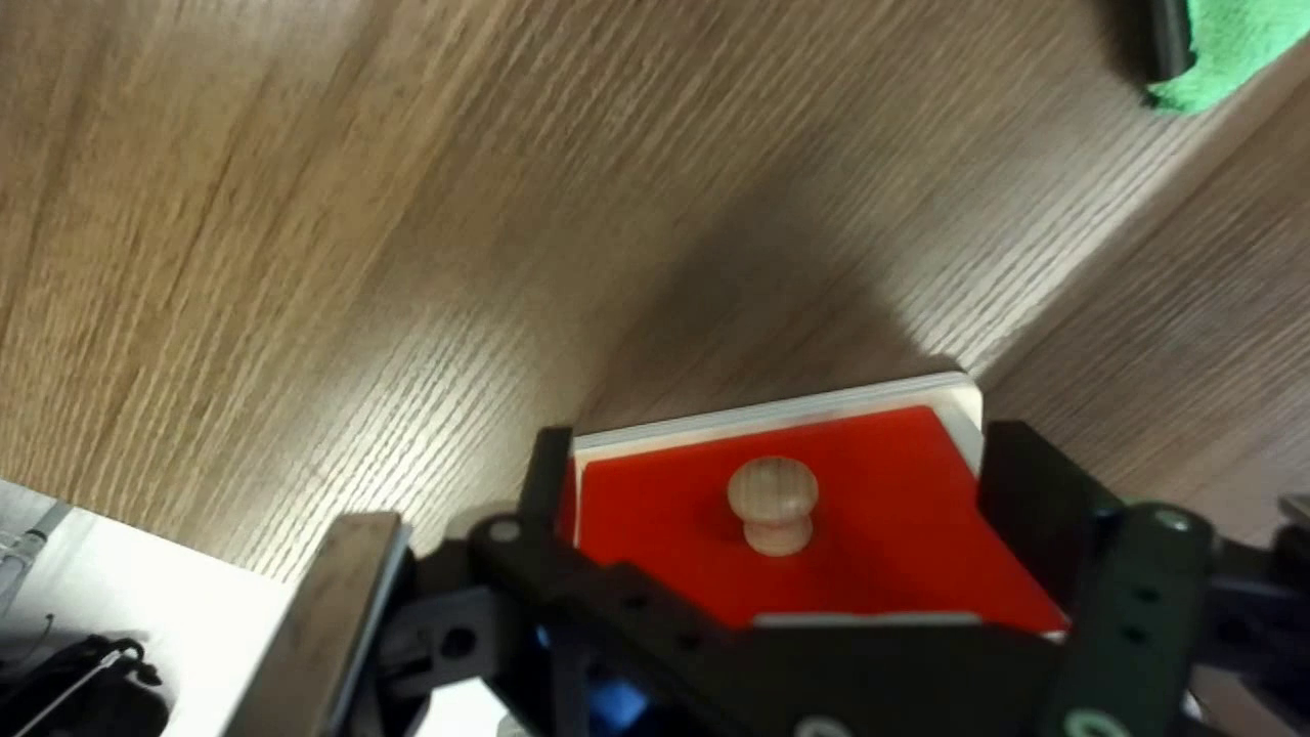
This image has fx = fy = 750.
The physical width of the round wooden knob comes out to 2.3 centimetres.
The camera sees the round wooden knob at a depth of 20.2 centimetres.
